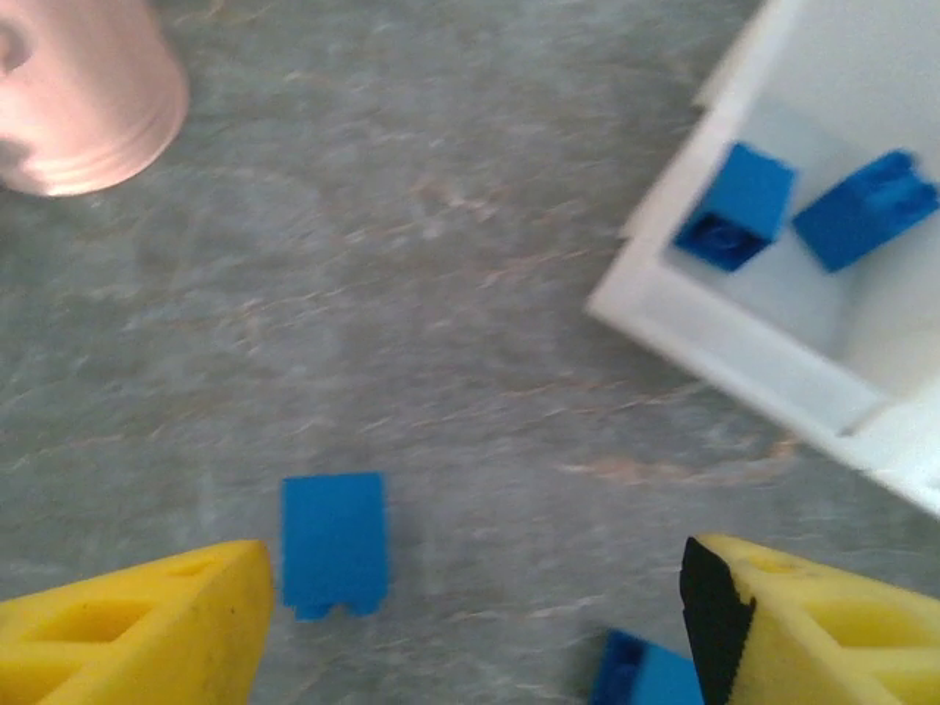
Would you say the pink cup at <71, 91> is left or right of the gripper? left
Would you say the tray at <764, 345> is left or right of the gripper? right
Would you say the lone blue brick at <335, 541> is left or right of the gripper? left
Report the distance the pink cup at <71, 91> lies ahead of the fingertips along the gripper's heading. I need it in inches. around 5.6 in
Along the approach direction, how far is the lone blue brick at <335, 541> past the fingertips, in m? around 0.065 m
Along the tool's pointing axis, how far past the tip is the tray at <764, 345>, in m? around 0.120 m
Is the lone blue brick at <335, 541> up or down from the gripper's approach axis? down
